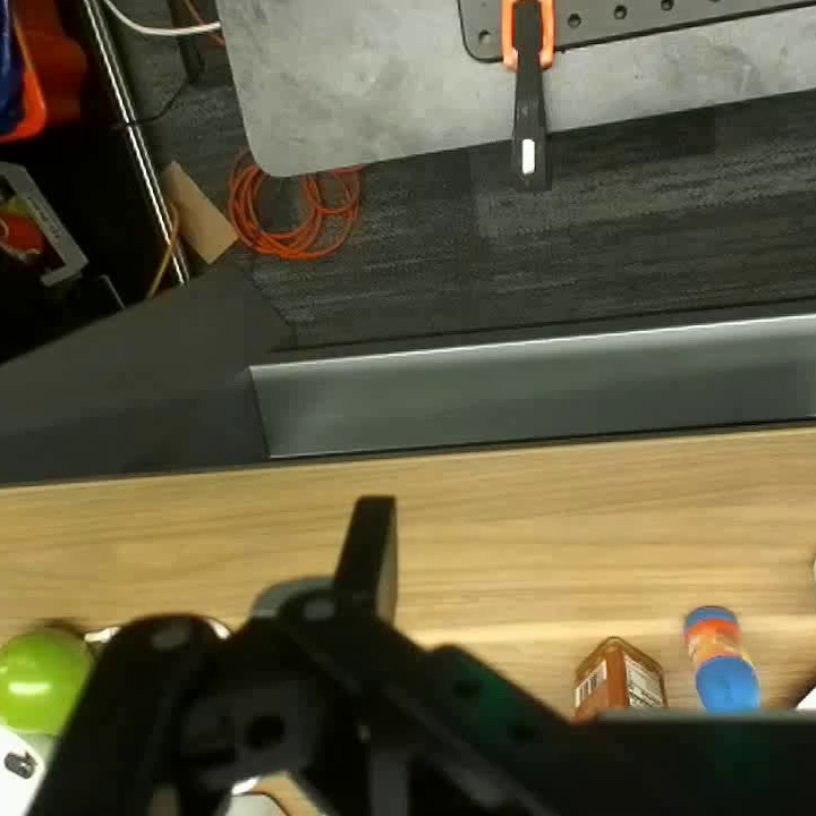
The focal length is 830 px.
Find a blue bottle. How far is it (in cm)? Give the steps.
Pixel: (720, 657)
Endpoints: (692, 665), (746, 654)
Size in the image = sqrt((746 - 692)^2 + (665 - 654)^2) = 55 px
Actual size ≈ 3.1 cm
Distance = focal length * actual size / size in the image = 830 * 3.1 / 55 = 46.8 cm
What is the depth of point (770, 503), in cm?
48.0
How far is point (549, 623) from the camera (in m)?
0.526
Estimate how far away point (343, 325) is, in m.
1.652
